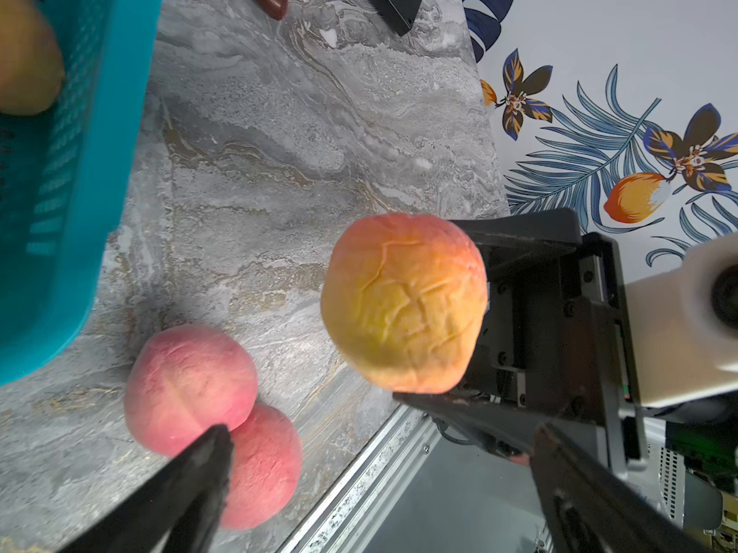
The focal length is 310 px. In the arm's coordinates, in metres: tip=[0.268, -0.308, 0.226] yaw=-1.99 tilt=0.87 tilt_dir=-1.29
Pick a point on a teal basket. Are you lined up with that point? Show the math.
Teal basket: pixel (22, 261)
Where the gripper would land if lowered straight down: (231, 356)
Gap right in the picture ≈ -0.097 m
Gap up in the picture ≈ 0.055 m
Picture right, in the arm's axes = (cos(yaw), sin(yaw)) = (cos(-1.99), sin(-1.99)) = (-0.407, -0.913)
Picture up, in the arm's axes = (-sin(yaw), cos(yaw)) = (0.913, -0.407)
Move = gap right × picture right + gap up × picture up = -0.097 × (-0.407, -0.913) + 0.055 × (0.913, -0.407) = (0.090, 0.066) m
Target = tip + move = (0.268, -0.308) + (0.090, 0.066) = (0.358, -0.242) m
Distance to move = √(0.090² + 0.066²) = 0.112 m
Lined up (within 0.02 m)? 0.112 ≥ 0.02, so no
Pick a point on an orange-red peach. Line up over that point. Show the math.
Orange-red peach: pixel (193, 376)
Where the gripper would land if lowered straight down: (231, 356)
Gap right in the picture ≈ -0.023 m
Gap up in the picture ≈ -0.008 m
Picture right, in the arm's axes = (cos(yaw), sin(yaw)) = (cos(-1.99), sin(-1.99)) = (-0.407, -0.913)
Picture up, in the arm's axes = (-sin(yaw), cos(yaw)) = (0.913, -0.407)
Move = gap right × picture right + gap up × picture up = -0.023 × (-0.407, -0.913) + (-0.008) × (0.913, -0.407) = (0.002, 0.024) m
Target = tip + move = (0.268, -0.308) + (0.002, 0.024) = (0.270, -0.284) m
Distance to move = √(0.002² + 0.024²) = 0.024 m
Lined up before the move (within 0.02 m)? 0.024 ≥ 0.02, so no
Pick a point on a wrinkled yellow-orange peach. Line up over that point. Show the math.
Wrinkled yellow-orange peach: pixel (405, 294)
Where the gripper would land if lowered straight down: (231, 356)
Gap right in the picture ≈ 0.014 m
Gap up in the picture ≈ 0.041 m
Picture right, in the arm's axes = (cos(yaw), sin(yaw)) = (cos(-1.99), sin(-1.99)) = (-0.407, -0.913)
Picture up, in the arm's axes = (-sin(yaw), cos(yaw)) = (0.913, -0.407)
Move = gap right × picture right + gap up × picture up = 0.014 × (-0.407, -0.913) + 0.041 × (0.913, -0.407) = (0.032, -0.029) m
Target = tip + move = (0.268, -0.308) + (0.032, -0.029) = (0.300, -0.337) m
Distance to move = √(0.032² + (-0.029)²) = 0.043 m
Lined up before the move (within 0.02 m)? 0.043 ≥ 0.02, so no
